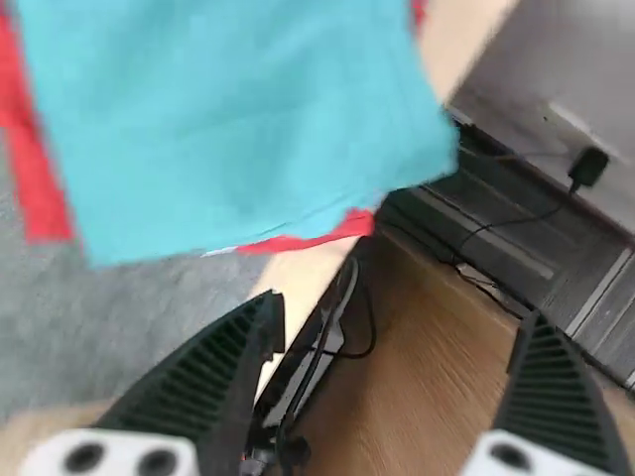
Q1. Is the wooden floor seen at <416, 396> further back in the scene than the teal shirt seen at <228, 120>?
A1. Yes.

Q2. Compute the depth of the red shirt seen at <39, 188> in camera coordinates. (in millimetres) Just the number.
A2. 216

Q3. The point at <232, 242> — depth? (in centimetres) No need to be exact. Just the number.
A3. 23

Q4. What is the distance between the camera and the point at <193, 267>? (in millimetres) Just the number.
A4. 253

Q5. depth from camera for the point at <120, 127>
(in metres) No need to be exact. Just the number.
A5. 0.22

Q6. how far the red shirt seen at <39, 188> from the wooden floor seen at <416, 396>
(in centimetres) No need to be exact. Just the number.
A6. 42

